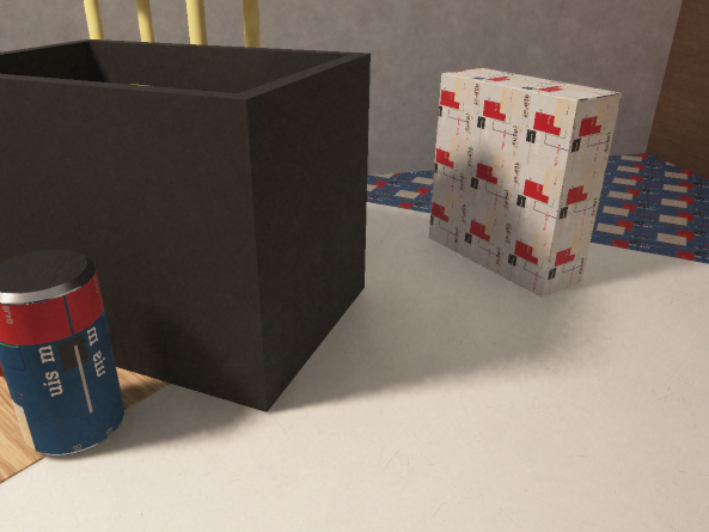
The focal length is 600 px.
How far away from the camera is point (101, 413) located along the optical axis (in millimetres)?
381

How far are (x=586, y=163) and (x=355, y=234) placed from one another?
0.213 metres

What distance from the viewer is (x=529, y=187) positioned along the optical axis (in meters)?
0.562

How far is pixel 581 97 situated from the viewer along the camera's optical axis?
51.0 centimetres

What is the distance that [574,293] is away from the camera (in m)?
0.592

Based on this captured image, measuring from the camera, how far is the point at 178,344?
42.9 centimetres

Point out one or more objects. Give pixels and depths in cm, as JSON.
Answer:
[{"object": "box", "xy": [520, 173], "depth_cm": 56.6}, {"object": "can", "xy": [54, 349], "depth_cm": 34.4}]

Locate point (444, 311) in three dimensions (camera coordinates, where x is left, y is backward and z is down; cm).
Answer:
(-8.3, -55.7, 4.2)

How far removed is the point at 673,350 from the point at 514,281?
0.154m

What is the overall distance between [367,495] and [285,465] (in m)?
0.057

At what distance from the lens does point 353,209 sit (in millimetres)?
520

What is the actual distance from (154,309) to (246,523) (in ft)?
0.539

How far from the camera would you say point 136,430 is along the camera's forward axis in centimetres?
40.7

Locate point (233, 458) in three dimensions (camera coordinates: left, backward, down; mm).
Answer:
(79, -387, 126)

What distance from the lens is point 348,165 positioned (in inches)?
19.29
